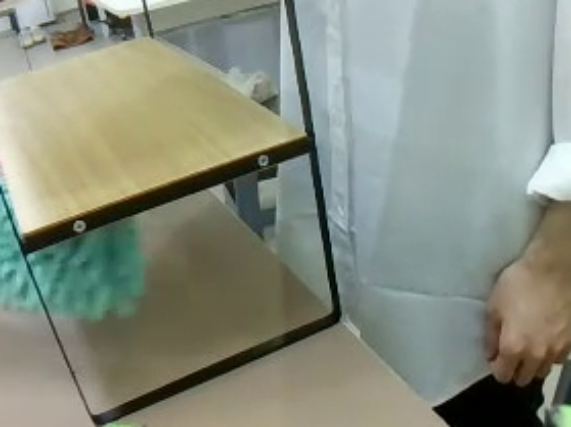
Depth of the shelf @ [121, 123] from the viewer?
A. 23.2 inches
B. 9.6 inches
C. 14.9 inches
A.
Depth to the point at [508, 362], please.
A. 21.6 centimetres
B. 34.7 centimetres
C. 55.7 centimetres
C.
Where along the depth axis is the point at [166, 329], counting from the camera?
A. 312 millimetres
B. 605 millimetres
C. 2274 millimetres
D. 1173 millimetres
B.
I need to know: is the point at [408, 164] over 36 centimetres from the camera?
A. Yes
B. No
A.
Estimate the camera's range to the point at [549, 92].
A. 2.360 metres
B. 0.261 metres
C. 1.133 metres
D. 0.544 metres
D.
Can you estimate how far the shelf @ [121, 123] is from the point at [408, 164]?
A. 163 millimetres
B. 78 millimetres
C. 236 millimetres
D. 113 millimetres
C.
